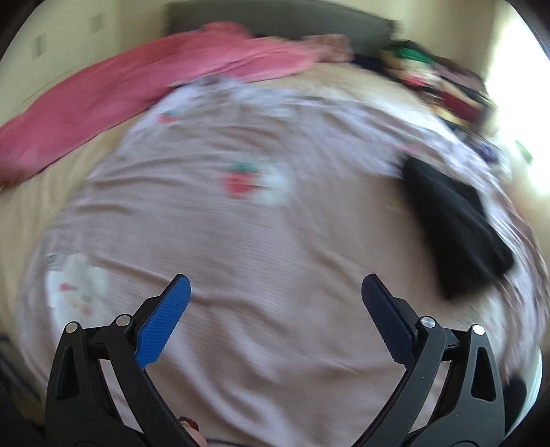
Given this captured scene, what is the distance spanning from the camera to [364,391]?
0.135 m

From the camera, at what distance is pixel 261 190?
0.274 meters

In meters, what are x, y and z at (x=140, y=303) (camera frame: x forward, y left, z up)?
(0.167, 0.133, -0.083)

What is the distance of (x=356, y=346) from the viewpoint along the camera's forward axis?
162mm

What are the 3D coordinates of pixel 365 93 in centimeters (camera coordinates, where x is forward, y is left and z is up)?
(75.2, -40.1, 55.8)

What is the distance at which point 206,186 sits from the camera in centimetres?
27.0

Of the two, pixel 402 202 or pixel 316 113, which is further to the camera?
pixel 316 113

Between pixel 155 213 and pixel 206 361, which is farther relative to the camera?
pixel 155 213

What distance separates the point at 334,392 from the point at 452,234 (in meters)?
0.233

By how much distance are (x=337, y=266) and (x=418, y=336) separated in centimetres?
16.4

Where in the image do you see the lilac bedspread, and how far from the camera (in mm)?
(261, 248), 223 mm

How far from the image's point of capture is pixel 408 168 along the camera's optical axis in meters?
0.301

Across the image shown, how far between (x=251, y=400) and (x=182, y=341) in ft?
0.254

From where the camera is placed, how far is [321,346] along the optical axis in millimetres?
162

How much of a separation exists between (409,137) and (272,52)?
658 millimetres

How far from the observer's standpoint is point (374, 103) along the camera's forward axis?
0.665m

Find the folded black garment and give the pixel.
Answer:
(457, 220)

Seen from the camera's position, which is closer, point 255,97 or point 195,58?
point 255,97

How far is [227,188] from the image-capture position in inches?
10.67
